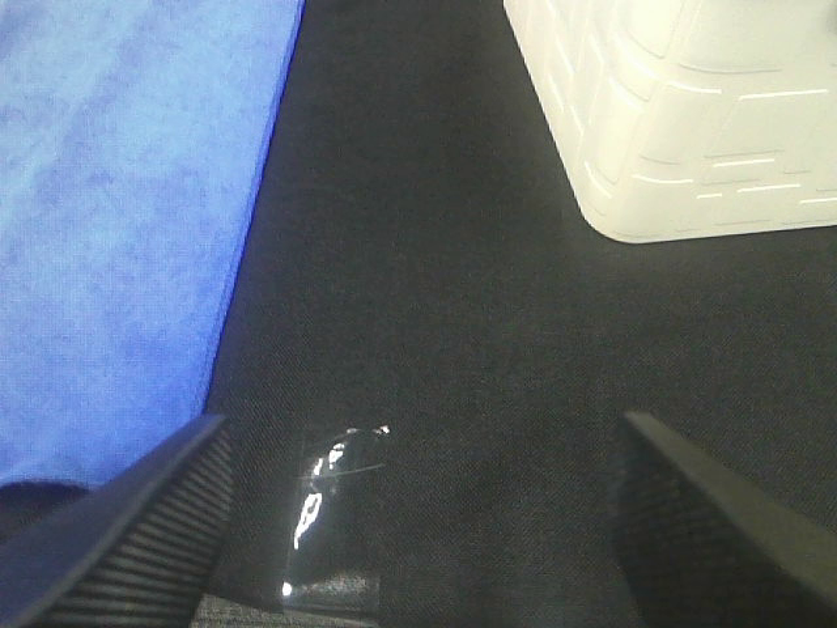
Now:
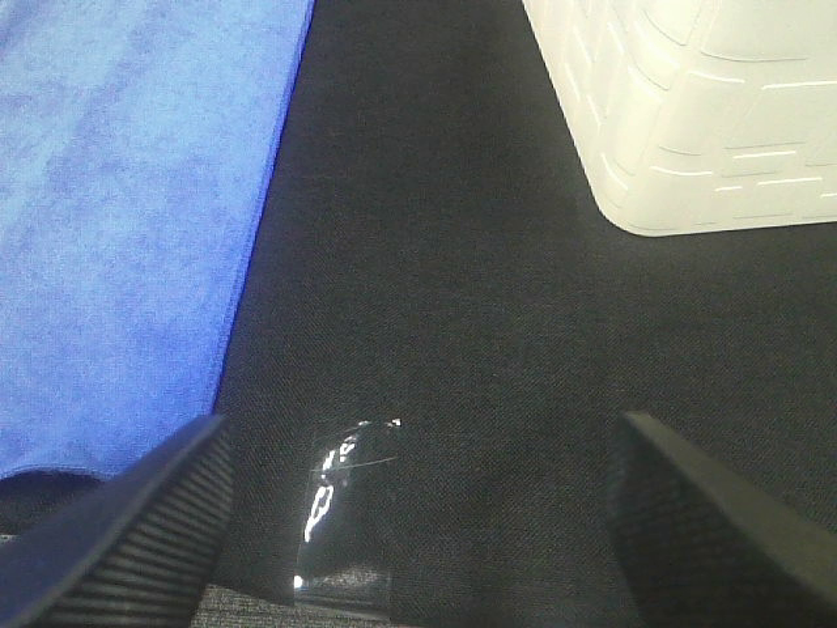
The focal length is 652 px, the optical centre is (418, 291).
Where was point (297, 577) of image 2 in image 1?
[286, 584]
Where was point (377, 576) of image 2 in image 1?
[366, 582]
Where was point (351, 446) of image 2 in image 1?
[339, 454]
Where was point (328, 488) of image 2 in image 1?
[317, 495]
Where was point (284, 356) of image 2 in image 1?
[273, 365]
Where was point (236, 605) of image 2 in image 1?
[226, 614]
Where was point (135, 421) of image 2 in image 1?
[123, 431]
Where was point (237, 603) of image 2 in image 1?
[227, 613]
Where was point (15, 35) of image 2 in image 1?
[3, 49]
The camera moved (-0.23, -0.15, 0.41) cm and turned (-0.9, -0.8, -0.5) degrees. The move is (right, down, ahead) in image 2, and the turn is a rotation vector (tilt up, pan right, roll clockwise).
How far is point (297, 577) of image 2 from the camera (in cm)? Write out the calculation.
Same point in image 1: (286, 584)
Lens distortion: small
Without the rotation = (286, 584) rotated by (0.9, 0.8, 0.5) degrees = (294, 570)
Parallax in y = 570 − 577 = -7 px, too small to triangulate
Depth by eye ≈ 31.7 cm
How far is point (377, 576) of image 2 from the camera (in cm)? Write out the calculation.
Same point in image 1: (366, 582)
Lens distortion: small
Without the rotation = (366, 582) rotated by (0.9, 0.8, 0.5) degrees = (373, 569)
Parallax in y = 569 − 576 = -7 px, too small to triangulate
Depth by eye ≈ 31.9 cm
